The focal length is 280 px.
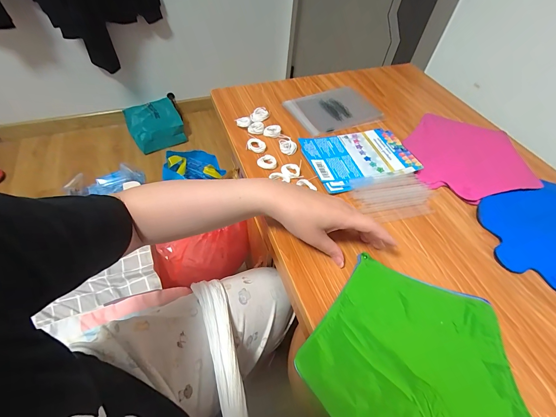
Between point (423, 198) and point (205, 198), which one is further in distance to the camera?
point (423, 198)

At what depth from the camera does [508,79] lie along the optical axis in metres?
0.99

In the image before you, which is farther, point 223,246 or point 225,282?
point 223,246

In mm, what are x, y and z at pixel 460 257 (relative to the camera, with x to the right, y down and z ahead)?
(260, 69, 395)

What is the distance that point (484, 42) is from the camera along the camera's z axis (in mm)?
911

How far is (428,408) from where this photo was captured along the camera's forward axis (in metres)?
0.28

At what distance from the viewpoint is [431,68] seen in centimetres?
91.2

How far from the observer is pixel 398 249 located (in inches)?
15.37

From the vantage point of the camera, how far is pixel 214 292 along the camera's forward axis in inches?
20.96

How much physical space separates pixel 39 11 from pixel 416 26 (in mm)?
1473

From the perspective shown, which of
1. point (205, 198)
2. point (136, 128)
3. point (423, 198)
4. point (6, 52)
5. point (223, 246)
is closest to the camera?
point (205, 198)

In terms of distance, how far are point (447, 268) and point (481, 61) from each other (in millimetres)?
957

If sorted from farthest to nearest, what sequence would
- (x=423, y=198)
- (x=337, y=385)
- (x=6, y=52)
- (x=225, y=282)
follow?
(x=6, y=52)
(x=225, y=282)
(x=423, y=198)
(x=337, y=385)

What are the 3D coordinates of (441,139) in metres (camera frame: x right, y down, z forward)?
(0.319, -0.135, 0.543)

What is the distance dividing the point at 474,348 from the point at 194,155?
114.9 cm

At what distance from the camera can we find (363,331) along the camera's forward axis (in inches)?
12.48

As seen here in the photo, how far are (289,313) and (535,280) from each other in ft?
1.33

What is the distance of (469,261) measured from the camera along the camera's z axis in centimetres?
39.2

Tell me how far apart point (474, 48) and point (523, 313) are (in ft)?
3.08

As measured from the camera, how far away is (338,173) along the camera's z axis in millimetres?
470

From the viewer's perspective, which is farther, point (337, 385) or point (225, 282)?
point (225, 282)

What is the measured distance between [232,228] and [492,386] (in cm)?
55.3

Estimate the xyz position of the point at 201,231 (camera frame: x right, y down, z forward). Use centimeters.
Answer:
(-10.7, 3.2, 38.8)
